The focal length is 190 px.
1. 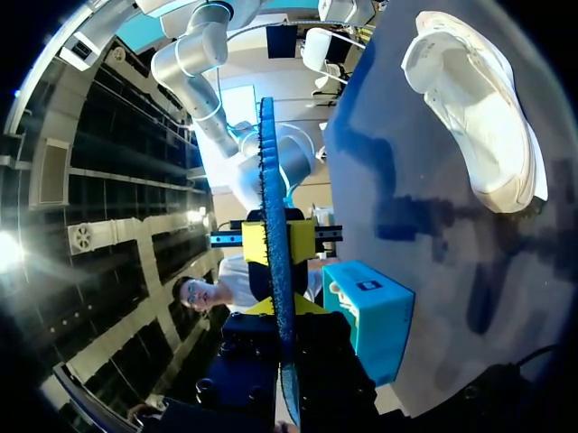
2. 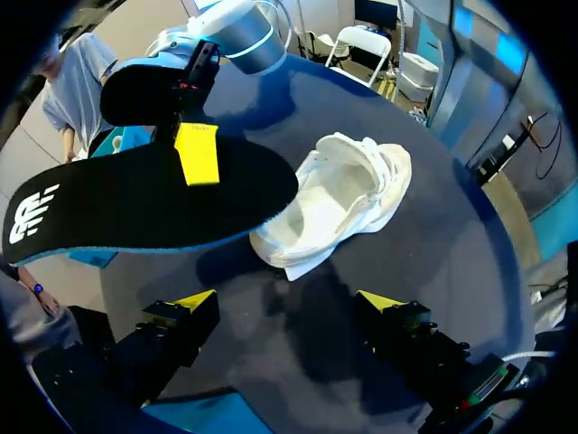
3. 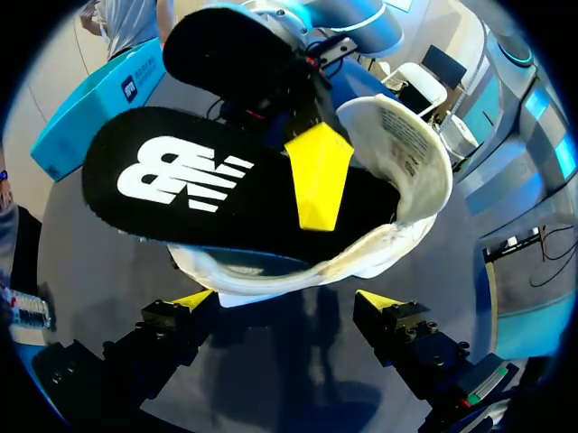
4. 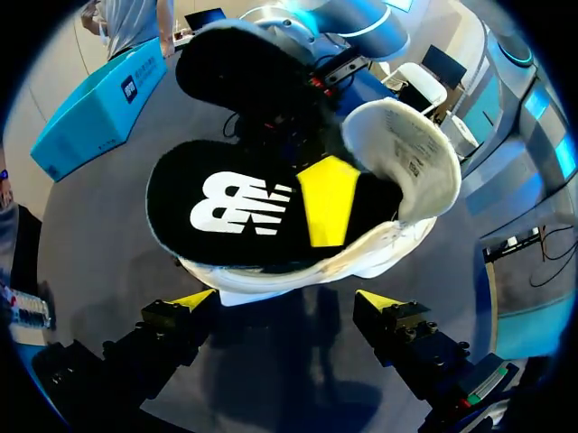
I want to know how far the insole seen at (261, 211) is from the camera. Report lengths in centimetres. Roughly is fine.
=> 8 centimetres.
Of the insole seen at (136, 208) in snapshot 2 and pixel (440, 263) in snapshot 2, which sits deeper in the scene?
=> Pixel (440, 263) in snapshot 2.
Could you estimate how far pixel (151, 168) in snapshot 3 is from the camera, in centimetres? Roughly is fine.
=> 5 centimetres.
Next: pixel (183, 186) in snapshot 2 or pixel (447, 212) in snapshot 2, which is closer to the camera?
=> Pixel (183, 186) in snapshot 2.
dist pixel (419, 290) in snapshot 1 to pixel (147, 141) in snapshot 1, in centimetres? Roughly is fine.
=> 495 centimetres.
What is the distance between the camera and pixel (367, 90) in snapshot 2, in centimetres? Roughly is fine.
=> 41 centimetres.
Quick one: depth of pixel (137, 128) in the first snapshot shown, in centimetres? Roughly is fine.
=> 287 centimetres.
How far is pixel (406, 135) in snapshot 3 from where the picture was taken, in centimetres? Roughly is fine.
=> 7 centimetres.
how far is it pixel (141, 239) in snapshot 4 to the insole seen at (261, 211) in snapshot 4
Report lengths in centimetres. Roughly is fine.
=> 20 centimetres.
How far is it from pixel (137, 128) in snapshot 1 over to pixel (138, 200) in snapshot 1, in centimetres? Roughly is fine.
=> 163 centimetres.
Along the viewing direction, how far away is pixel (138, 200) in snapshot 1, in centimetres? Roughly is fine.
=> 311 centimetres.
